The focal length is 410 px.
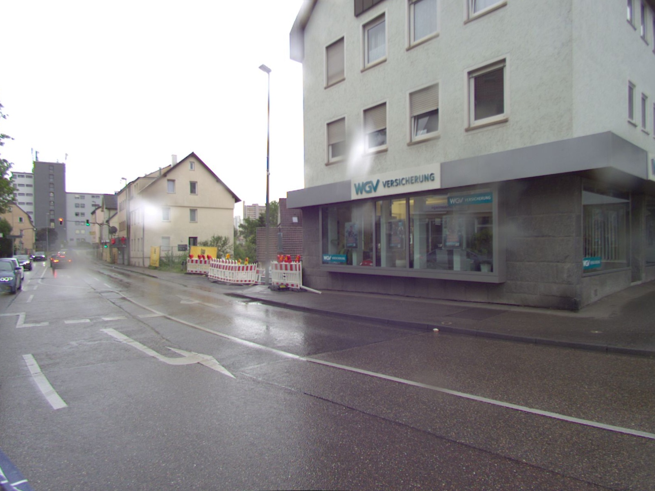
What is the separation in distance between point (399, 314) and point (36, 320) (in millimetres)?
8832

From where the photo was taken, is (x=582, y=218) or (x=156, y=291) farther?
(x=156, y=291)

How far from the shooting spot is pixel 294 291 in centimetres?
1522

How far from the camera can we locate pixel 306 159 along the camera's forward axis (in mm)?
15988

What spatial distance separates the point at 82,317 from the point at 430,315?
347 inches

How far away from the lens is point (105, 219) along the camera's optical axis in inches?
2616

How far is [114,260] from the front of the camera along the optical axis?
62461mm

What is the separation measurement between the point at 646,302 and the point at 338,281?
335 inches

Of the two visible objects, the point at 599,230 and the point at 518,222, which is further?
the point at 599,230

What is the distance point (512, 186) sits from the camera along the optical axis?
9970 millimetres

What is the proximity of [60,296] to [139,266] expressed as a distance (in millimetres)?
27406

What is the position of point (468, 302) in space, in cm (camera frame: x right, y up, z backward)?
(367, -144, -1083)

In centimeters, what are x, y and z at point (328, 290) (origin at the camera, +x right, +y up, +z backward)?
(3, -160, -1504)

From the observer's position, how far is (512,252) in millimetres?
9977

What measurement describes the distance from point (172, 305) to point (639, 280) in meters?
38.4

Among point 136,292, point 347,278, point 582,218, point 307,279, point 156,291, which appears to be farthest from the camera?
point 136,292

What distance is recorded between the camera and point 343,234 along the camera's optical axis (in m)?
17.2

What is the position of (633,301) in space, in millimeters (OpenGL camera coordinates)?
(6934, -1231, -9591)

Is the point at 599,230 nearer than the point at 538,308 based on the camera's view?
No

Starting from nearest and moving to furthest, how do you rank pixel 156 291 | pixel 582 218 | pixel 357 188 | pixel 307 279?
pixel 582 218 → pixel 357 188 → pixel 307 279 → pixel 156 291

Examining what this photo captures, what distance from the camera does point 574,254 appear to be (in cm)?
898

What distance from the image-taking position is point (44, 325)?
8.95 m

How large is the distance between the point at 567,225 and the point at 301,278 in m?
8.88
